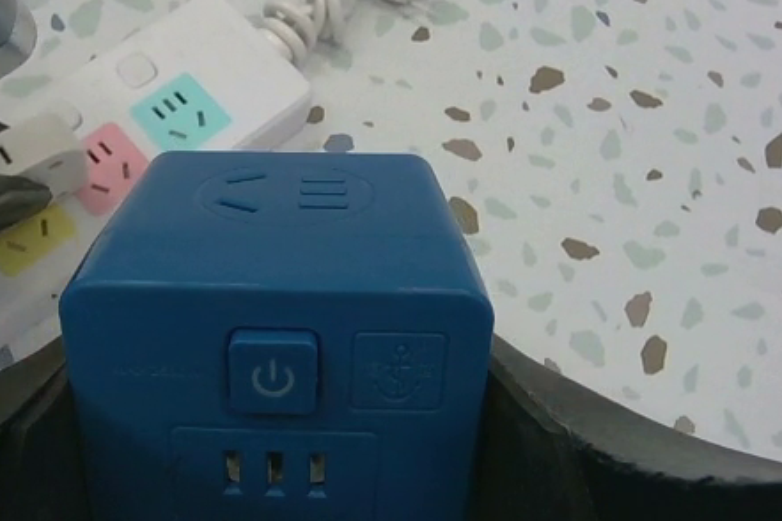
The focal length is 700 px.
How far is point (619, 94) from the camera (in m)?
0.388
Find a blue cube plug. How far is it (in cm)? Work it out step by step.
Location: (277, 312)
Edge pixels: (70, 371), (485, 379)
Apparent size = sqrt((485 - 70)**2 + (379 - 371)**2) = 415 px
Real size ~ 5.7 cm
Depth = focal length * real size / apparent size = 700 * 5.7 / 415 = 9.6 cm
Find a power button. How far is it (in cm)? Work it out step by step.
Location: (272, 364)
Edge pixels: (229, 372), (316, 372)
Apparent size = 316 - 229 = 87 px
Real size ~ 1.2 cm
Depth = focal length * real size / apparent size = 700 * 1.2 / 87 = 9.7 cm
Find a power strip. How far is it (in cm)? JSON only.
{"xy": [197, 82], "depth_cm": 32.0}
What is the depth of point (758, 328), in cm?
34.6
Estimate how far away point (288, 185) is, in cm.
12.6
